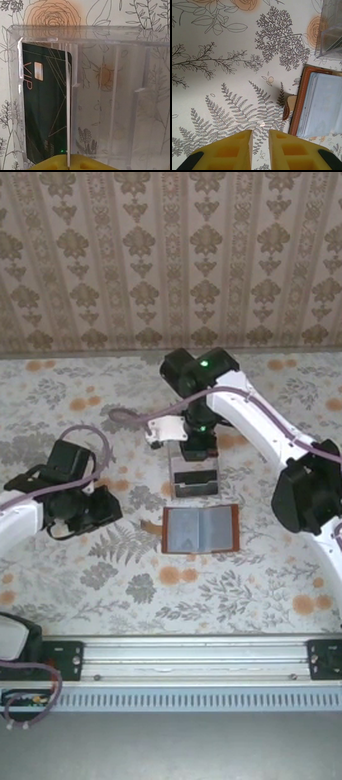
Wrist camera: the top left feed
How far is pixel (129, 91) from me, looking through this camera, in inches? That's 7.2 in.
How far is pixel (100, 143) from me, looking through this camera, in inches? That's 7.8 in.
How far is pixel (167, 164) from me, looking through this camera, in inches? That's 8.1 in.
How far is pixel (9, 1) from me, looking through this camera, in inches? That's 6.2 in.
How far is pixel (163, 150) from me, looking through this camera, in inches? That's 8.0 in.
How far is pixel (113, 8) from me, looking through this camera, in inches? That's 6.4 in.
